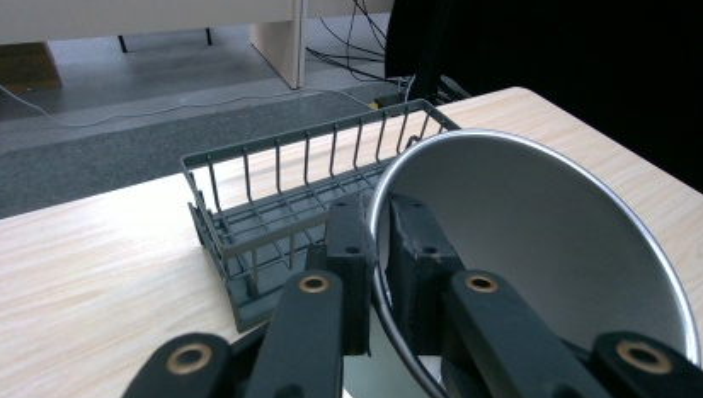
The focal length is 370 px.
Query: How far is the rack at (302, 194) from me, looking through this camera?
Result: About 34 centimetres
Query: The surface at (416, 131) vs the surface at (300, 22): is the first one nearer the camera? Return a boolean.
Result: True
Query: I'd like the distance from the camera to the surface at (72, 310).
Result: About 27 centimetres
Query: How much farther from the viewer is the surface at (375, 94) than the surface at (34, 204)?
Result: About 75 centimetres
Query: camera to the surface at (130, 82) distance pls
Result: About 165 centimetres
